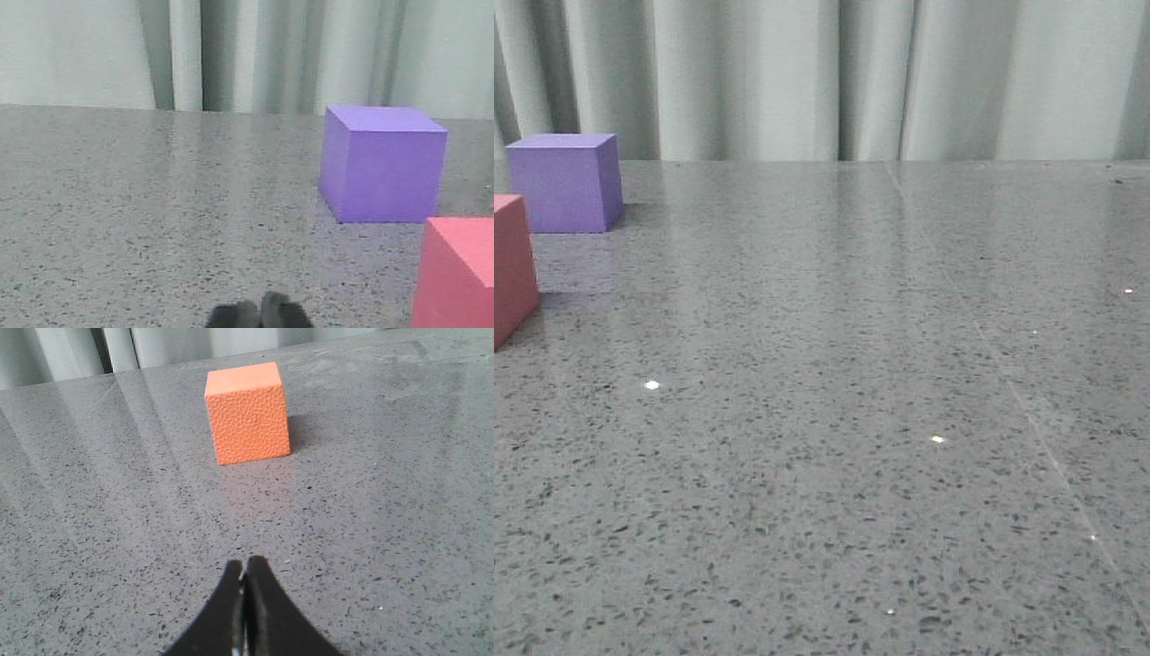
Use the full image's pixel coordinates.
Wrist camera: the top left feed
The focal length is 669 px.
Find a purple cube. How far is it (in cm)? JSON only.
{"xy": [381, 163], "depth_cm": 40.1}
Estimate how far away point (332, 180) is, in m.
0.433
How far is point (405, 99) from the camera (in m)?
0.703
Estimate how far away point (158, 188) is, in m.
0.449
